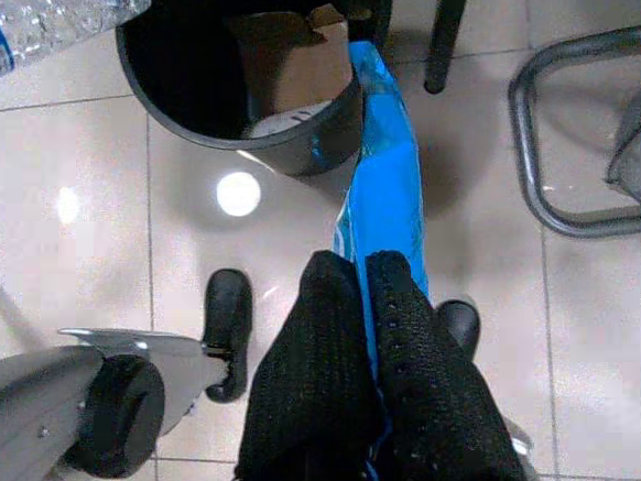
The depth of the brown cardboard box at [289, 58] is 23.1 inches.
Judging by eye, the spot at [640, 131] is 11.1 inches from the camera.
distance from the spot at [191, 190] to the brown cardboard box at [289, 58] is roughly 9.6 inches
